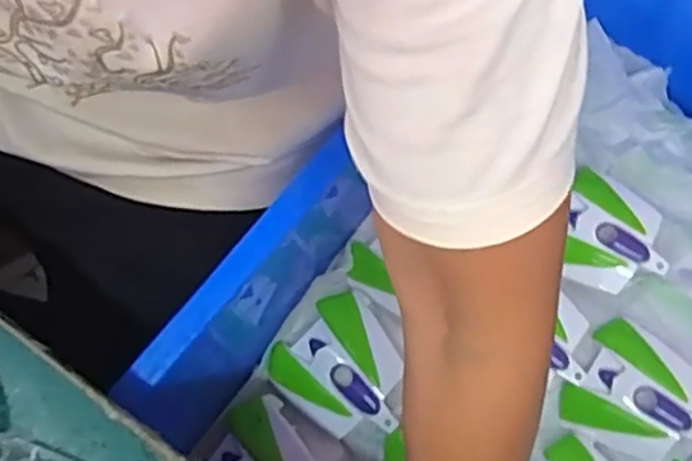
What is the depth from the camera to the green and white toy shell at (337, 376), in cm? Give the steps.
Opposite edges: (305, 331), (395, 428)
True span parallel to the image plane ≈ 10.2 cm
Span in pixels = √((395 − 305)² + (428 − 331)²) = 132 px
Focal length ≈ 750 px
Depth = focal length × true span / span in pixels = 750 × 10.2 / 132 = 58.0 cm
